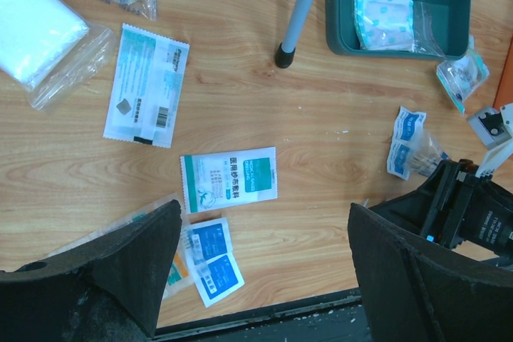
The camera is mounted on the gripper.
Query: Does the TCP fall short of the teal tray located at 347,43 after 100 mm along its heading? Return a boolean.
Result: True
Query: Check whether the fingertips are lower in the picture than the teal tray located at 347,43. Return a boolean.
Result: True
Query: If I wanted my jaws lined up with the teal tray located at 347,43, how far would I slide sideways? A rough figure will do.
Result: Right by 0.10 m
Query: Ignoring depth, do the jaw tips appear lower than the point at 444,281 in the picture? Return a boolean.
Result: False
